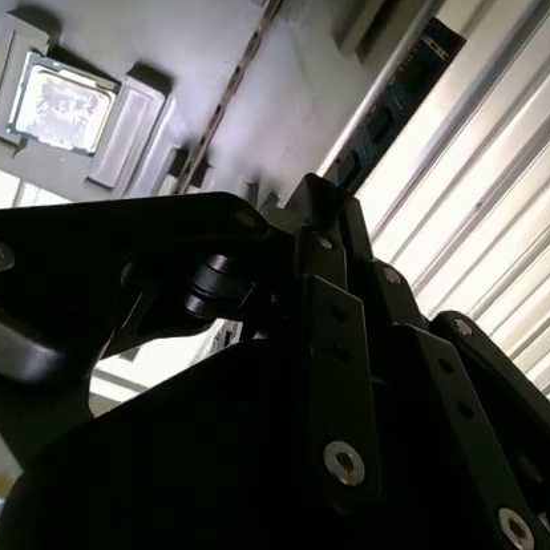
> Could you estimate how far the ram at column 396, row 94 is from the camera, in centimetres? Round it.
14 centimetres
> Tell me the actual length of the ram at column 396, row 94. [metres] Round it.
0.05 metres
